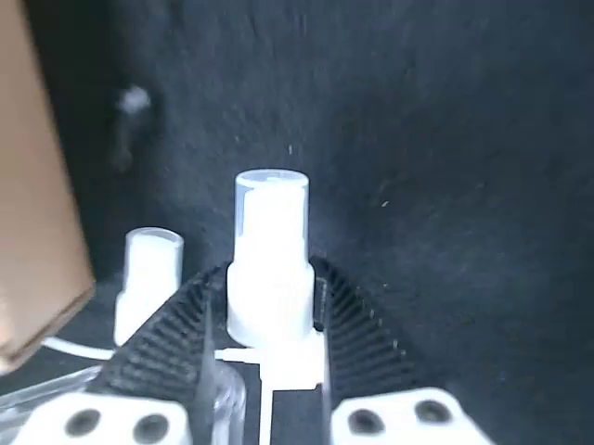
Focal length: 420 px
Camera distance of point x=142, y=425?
7.4 cm
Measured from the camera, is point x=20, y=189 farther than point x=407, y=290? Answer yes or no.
No
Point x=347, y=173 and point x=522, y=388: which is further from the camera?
Point x=522, y=388
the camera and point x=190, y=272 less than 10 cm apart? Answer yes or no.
No
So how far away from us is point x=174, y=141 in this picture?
15.2 cm
